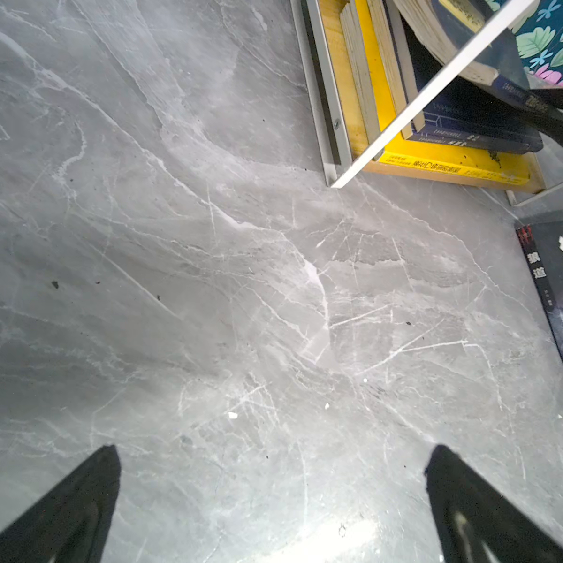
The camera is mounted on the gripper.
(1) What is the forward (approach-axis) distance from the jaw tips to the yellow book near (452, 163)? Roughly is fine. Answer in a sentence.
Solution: The along-axis distance from the fingertips to the yellow book near (452, 163) works out to 23 cm.
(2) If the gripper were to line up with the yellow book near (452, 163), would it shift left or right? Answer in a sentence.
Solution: From the hand's current position, the yellow book near (452, 163) is to the right.
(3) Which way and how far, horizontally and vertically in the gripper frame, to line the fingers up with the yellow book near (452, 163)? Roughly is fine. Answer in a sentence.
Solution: The sideways and vertical offset from the gripper's axis to the yellow book near (452, 163) is 16 cm to the right and 5 cm up.
